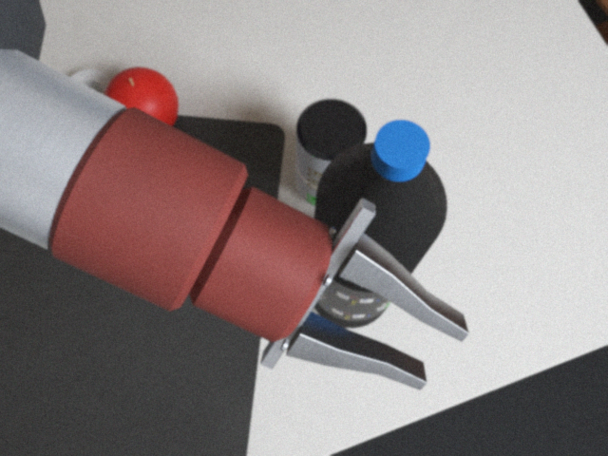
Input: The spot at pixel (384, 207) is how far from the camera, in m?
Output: The depth is 0.336 m.
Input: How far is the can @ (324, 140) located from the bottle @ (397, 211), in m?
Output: 0.200 m or so.
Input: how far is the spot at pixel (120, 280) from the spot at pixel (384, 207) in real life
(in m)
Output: approx 0.177 m
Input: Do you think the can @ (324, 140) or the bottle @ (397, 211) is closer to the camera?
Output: The bottle is the nearer one.
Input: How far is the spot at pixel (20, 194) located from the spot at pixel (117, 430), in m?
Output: Approximately 0.423 m.
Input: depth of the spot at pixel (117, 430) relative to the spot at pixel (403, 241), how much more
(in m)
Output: It's 0.192 m deeper.
